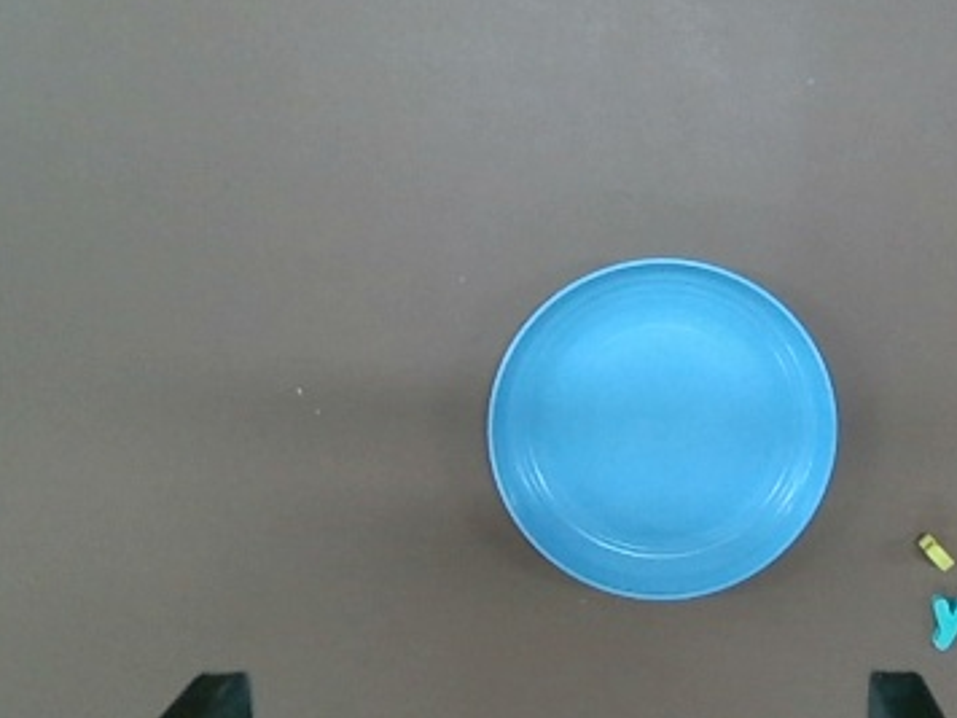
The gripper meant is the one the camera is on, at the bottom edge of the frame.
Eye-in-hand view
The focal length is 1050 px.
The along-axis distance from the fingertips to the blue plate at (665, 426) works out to 443mm.
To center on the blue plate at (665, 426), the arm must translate right.
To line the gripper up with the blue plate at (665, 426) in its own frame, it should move 31mm to the right and 49mm down.
